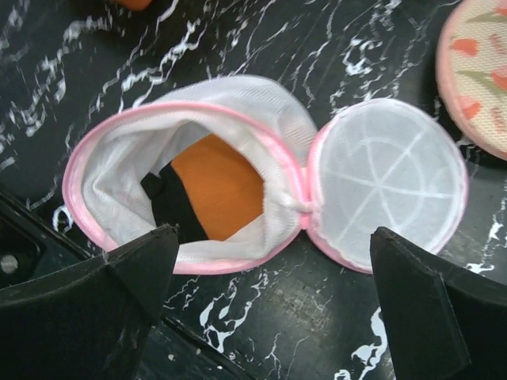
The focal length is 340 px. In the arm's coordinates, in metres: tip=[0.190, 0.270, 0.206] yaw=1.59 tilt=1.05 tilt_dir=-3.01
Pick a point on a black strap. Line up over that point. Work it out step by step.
Black strap: pixel (173, 211)
Where the gripper would land: (310, 241)
Gap right in the picture ≈ -0.129 m
Gap up in the picture ≈ 0.029 m
Picture right, in the arm's axes = (cos(yaw), sin(yaw)) = (cos(1.59), sin(1.59)) = (-0.019, 1.000)
Picture up, in the arm's axes = (-sin(yaw), cos(yaw)) = (-1.000, -0.019)
Move = gap right * picture right + gap up * picture up = -0.129 * (-0.019, 1.000) + 0.029 * (-1.000, -0.019) = (-0.027, -0.130) m
Goal = tip + move = (0.190, 0.270) + (-0.027, -0.130) = (0.163, 0.140) m
Distance to move = sqrt((-0.027)^2 + (-0.130)^2) = 0.133 m
Already lined up (within 0.02 m)? 0.133 >= 0.02, so no
